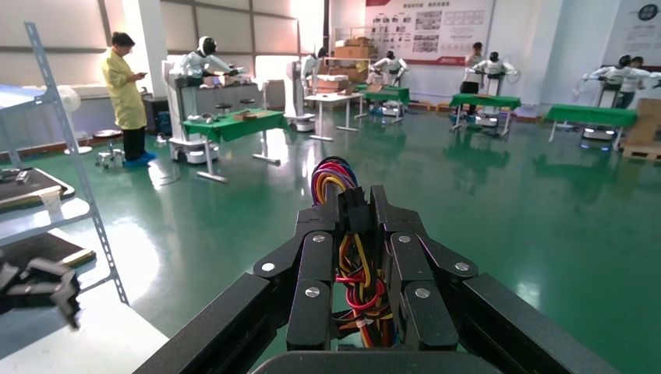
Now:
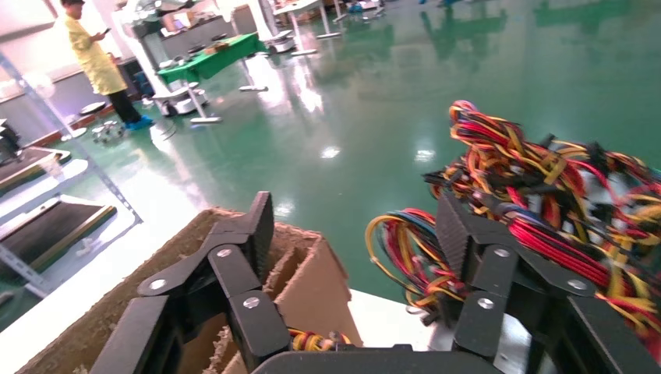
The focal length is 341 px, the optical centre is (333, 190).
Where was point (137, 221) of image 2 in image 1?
[112, 276]
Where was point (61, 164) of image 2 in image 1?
[62, 199]
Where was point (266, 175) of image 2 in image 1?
[255, 254]
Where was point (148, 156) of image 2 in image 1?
[143, 196]
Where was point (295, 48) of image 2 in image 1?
[313, 131]
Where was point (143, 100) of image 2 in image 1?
[158, 138]
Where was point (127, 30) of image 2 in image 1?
[169, 79]
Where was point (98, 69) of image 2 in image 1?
[125, 106]
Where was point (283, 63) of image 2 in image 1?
[299, 141]
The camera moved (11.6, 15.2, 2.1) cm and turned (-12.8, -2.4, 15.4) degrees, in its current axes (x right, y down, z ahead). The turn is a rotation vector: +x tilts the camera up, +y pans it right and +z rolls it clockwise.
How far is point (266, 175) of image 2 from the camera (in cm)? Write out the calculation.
Same point in image 1: (255, 254)
Lens distortion: small
Without the rotation = (255, 254) rotated by (12.8, 2.4, -15.4) degrees = (280, 194)
Parallax in y = 194 - 175 = 19 px
Pixels from centre = 194 - 190 = 4 px
Depth = (focal length × move down - pixels from centre × move ahead) / parallax = (341 × 15.2 - 4 × 2.1) / 19 = (5183.2 - 8.4) / 19 = 5174.8 / 19 = 272.4 cm
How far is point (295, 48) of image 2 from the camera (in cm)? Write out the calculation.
Same point in image 1: (313, 131)
Lens distortion: small
Without the rotation = (313, 131) rotated by (12.8, 2.4, -15.4) degrees = (300, 55)
Parallax in y = 55 - 48 = 7 px, too small to triangulate
Depth by eye ≈ 647.6 cm
